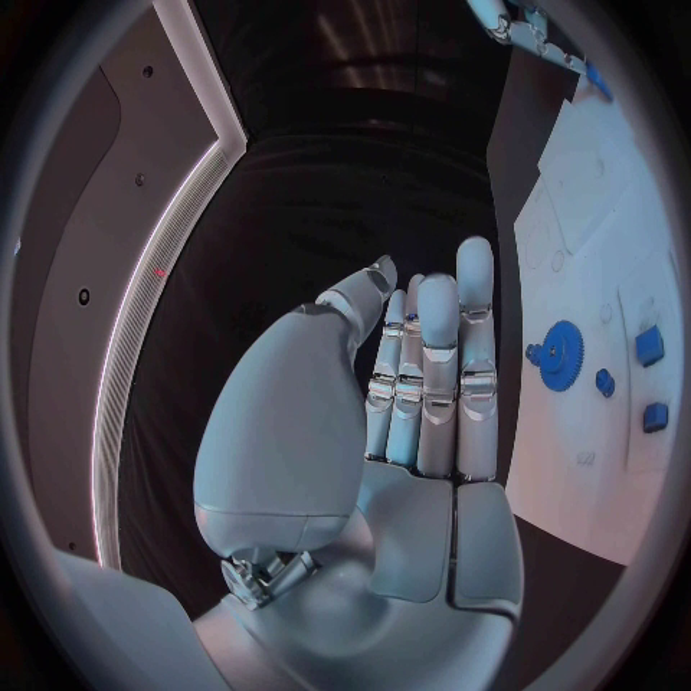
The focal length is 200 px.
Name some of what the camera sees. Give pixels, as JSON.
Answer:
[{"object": "gear", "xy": [557, 344]}]

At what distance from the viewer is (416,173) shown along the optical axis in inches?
31.37

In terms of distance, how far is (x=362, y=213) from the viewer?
0.78 metres

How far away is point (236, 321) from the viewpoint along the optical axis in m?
0.76

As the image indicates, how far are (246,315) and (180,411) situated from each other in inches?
20.62

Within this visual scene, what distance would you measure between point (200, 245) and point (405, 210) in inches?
50.53

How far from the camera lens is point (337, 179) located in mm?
887

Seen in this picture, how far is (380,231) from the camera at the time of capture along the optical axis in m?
0.73

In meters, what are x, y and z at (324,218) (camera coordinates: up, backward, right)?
(0.469, -0.815, -0.107)

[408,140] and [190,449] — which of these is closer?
[190,449]

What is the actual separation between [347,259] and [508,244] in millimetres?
553

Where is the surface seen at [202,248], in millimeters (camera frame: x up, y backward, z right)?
(520, -1018, -968)

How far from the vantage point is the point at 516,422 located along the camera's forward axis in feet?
0.65

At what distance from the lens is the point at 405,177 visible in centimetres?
80.1

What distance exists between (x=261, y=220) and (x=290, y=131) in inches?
39.17

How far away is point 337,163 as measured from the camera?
935mm
